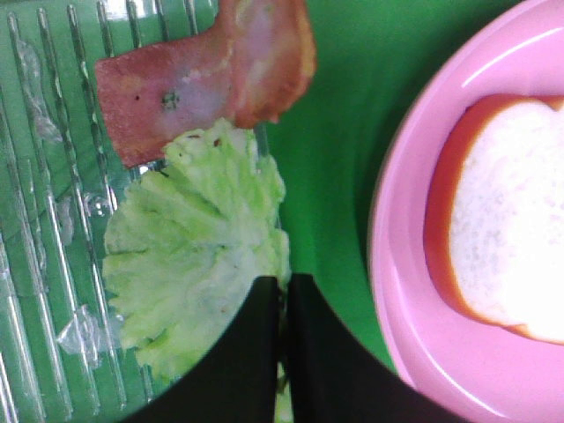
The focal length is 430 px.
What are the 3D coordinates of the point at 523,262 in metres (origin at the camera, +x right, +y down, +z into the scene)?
(0.096, 0.028, 0.174)

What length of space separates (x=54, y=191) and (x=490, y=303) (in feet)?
0.589

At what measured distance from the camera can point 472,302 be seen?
17.7 centimetres

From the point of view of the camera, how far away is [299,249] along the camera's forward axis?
0.616 ft

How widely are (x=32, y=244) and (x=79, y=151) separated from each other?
0.041 meters

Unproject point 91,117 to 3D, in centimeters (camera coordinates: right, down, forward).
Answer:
(-7.4, -2.9, 17.1)

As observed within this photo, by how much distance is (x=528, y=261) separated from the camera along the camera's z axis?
0.572ft

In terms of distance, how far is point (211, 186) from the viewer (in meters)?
0.156

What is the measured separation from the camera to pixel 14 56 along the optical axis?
0.545 ft

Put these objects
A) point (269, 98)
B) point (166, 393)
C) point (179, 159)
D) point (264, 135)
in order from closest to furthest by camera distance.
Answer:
point (166, 393), point (269, 98), point (179, 159), point (264, 135)

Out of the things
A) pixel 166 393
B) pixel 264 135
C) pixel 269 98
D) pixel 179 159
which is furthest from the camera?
pixel 264 135

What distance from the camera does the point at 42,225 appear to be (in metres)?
0.173

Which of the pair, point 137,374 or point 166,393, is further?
point 137,374

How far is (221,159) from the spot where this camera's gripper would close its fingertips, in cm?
5.6

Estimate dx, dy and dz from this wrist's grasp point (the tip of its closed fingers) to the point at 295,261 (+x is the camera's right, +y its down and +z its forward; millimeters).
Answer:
(7, -2, 68)

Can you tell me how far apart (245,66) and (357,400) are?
0.090 metres

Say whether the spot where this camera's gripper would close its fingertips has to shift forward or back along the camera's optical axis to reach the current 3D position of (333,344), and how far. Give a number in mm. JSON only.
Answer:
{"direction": "back", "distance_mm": 39}

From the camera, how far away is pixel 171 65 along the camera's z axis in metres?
0.169

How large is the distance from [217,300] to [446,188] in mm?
101

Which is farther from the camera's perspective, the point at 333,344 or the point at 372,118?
the point at 372,118

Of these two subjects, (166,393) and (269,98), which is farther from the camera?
(269,98)

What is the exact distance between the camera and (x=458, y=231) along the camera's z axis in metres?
0.172

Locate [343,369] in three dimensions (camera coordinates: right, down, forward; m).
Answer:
(0.011, 0.030, 0.073)

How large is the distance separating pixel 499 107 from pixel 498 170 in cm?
2.5

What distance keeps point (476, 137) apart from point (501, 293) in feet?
0.210

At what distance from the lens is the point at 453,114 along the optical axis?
0.180m

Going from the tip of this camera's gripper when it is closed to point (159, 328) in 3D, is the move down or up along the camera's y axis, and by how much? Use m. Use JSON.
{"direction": "down", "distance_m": 0.023}
